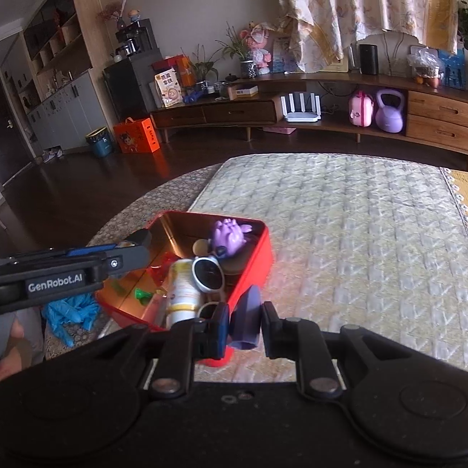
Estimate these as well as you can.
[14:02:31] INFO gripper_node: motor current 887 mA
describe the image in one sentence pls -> A gripper view over a cloth-covered surface in a living room, with a red bin of assorted items in front and a long wooden cabinet along the back wall.
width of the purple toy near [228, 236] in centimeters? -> Around 4.1 cm.
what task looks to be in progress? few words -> Sorting items with a red bin
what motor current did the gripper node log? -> The gripper node logged a motor current of 887 mA.
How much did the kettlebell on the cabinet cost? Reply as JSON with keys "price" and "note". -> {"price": null, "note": "can't tell the price from a photo"}
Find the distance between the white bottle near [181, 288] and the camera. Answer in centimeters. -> Around 30.3 cm.
